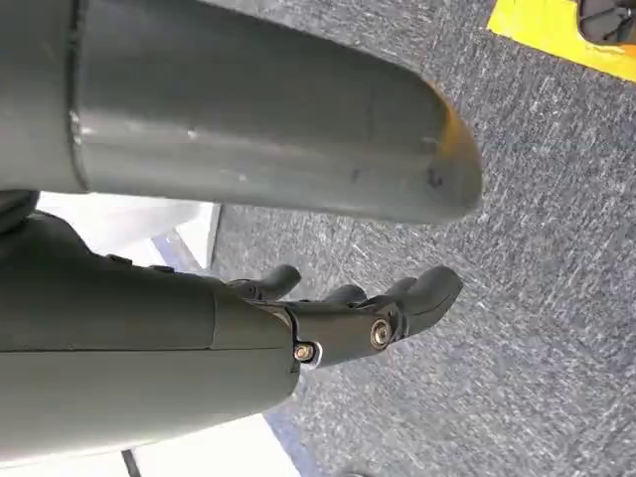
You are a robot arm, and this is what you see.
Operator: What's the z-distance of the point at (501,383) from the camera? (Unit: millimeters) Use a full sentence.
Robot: Seen from the camera, the point at (501,383) lies at a depth of 633 millimeters.
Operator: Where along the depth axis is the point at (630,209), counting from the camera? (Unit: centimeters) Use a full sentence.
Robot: From the lens, the point at (630,209) is about 47.5 centimeters away.
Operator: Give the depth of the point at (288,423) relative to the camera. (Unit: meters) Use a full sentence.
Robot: The distance between the lens and the point at (288,423) is 1.128 meters.
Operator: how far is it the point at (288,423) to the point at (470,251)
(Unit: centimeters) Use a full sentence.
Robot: The distance of the point at (288,423) from the point at (470,251) is about 73.7 centimeters.
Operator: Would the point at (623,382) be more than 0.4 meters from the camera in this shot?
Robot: Yes
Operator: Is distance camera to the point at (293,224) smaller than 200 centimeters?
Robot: Yes
